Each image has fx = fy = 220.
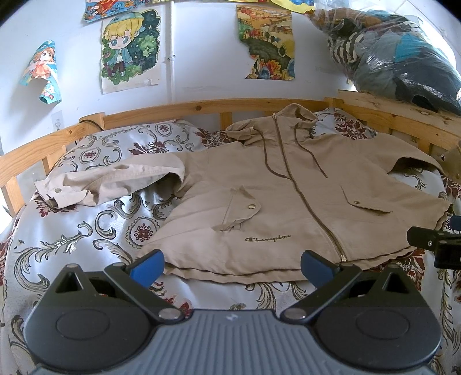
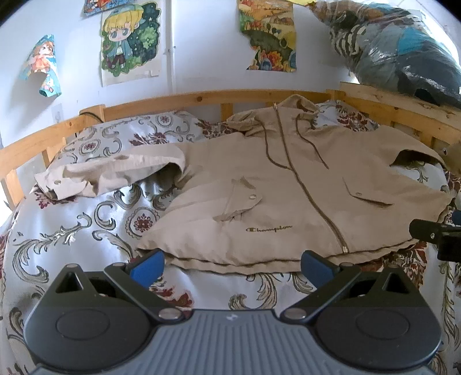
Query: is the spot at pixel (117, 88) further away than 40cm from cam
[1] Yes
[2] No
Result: 1
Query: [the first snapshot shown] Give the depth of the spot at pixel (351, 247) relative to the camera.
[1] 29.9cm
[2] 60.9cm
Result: 1
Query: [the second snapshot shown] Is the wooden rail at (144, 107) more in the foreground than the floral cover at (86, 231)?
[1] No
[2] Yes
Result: 1
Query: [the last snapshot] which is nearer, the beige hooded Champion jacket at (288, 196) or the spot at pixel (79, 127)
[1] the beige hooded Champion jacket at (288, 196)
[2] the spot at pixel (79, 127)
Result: 1
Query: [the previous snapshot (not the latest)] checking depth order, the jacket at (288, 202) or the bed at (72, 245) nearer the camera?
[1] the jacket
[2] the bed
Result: 2
